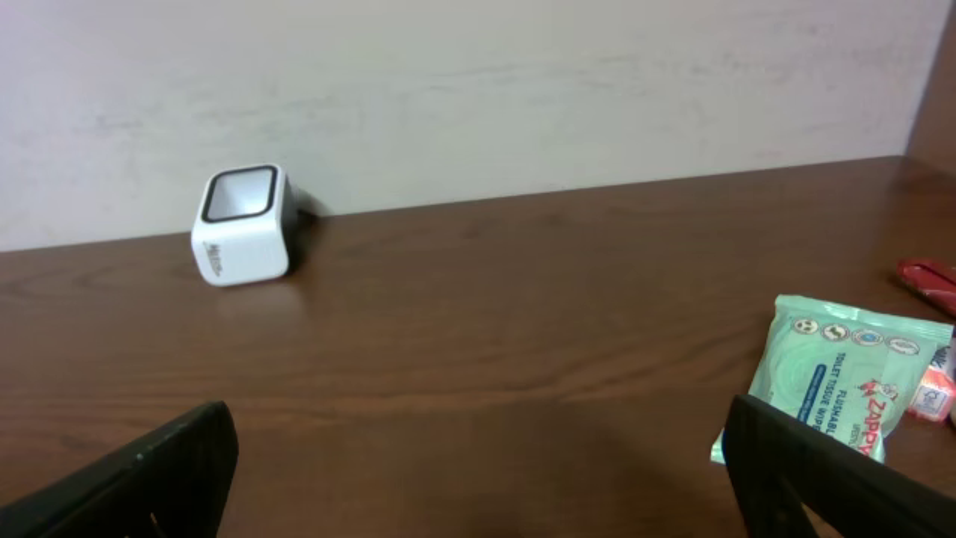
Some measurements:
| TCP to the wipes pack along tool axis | 0.146 m. |
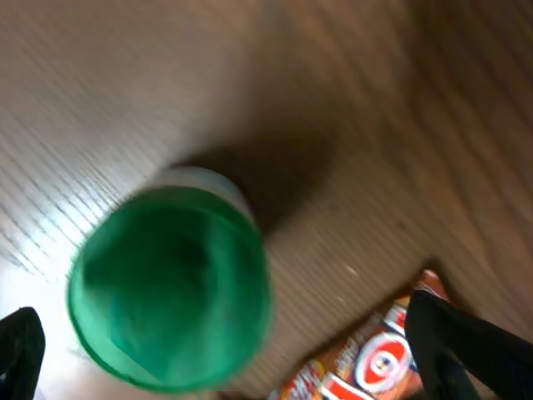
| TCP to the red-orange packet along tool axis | 0.060 m. |
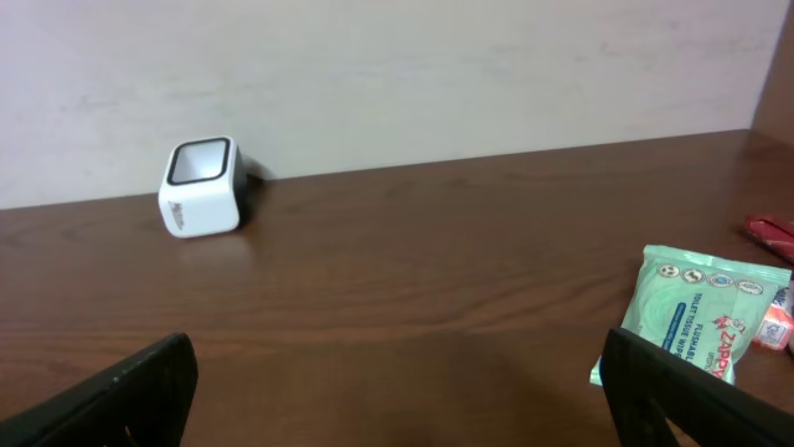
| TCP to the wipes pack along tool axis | 0.144 m. |
